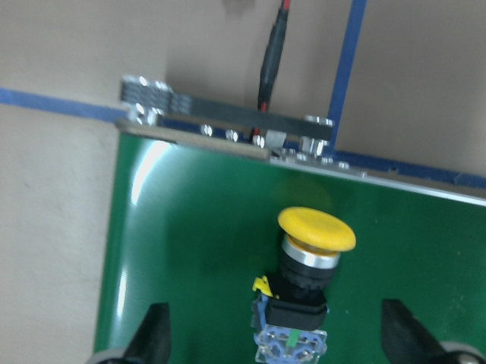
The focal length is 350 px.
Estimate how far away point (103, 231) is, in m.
0.258
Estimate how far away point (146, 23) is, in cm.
23.1
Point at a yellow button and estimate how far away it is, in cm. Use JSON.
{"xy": [314, 227], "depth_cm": 18.0}
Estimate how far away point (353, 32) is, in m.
0.241
